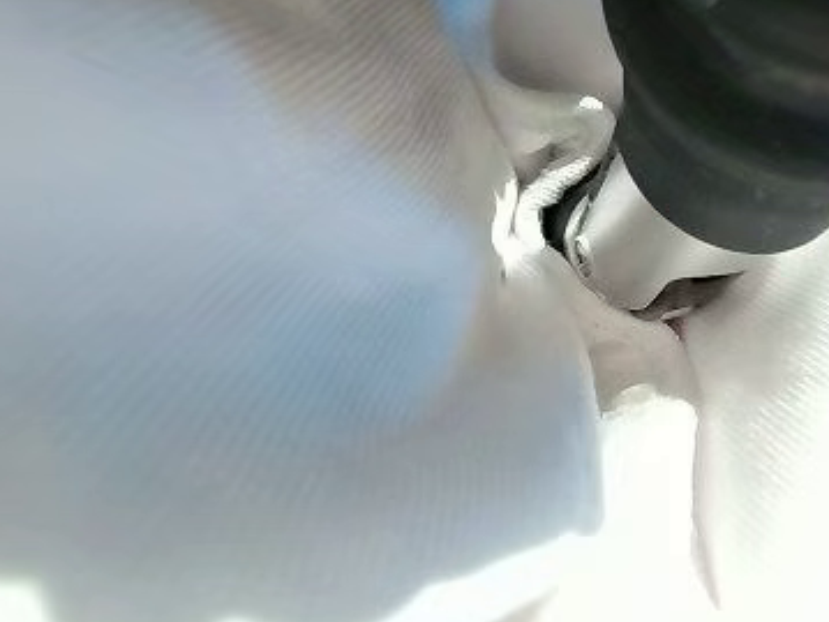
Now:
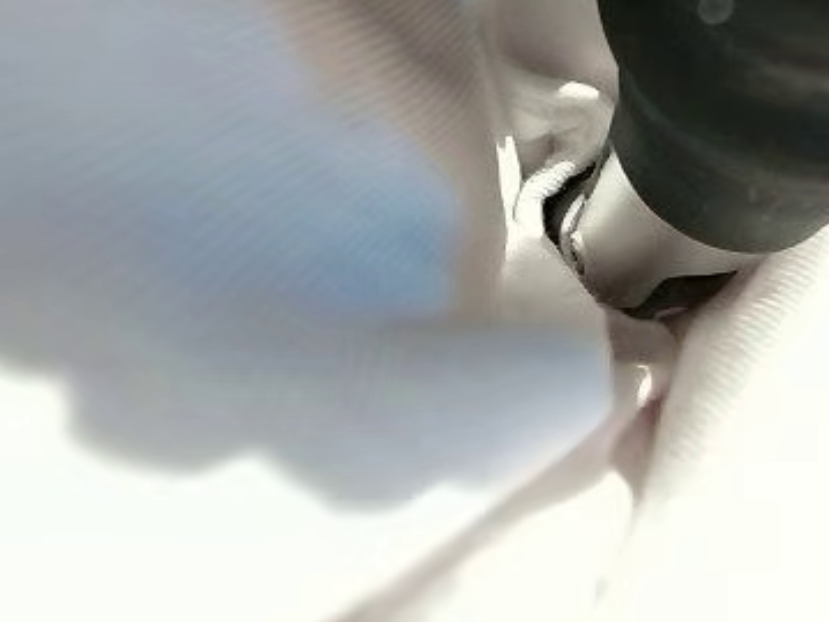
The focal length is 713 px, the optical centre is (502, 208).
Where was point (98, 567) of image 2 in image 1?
out of view
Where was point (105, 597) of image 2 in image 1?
out of view
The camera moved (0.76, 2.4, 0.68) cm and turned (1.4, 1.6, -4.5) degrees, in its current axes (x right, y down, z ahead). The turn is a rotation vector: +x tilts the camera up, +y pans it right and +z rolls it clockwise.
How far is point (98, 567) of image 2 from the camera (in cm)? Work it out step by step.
In image 1: out of view, so can't triangulate
Depth ≈ 7.5 cm
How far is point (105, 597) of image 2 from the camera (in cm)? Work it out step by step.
In image 1: out of view, so can't triangulate
Depth ≈ 7.5 cm
